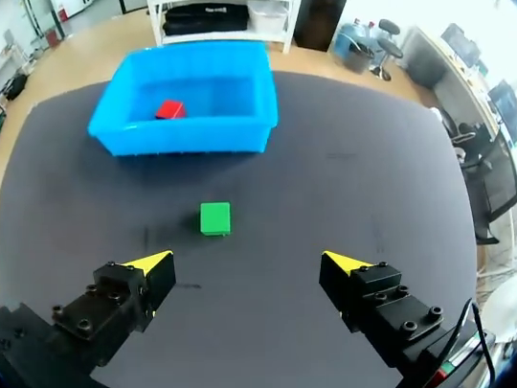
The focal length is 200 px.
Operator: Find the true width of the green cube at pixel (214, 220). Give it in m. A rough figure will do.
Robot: About 0.03 m.
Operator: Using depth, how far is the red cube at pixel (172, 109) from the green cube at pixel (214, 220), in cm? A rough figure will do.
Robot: Around 16 cm, point to point.
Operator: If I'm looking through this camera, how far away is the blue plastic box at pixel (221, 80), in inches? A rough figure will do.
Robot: I'd estimate 12 in.
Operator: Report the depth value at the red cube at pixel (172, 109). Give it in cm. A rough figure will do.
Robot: Depth: 24 cm.
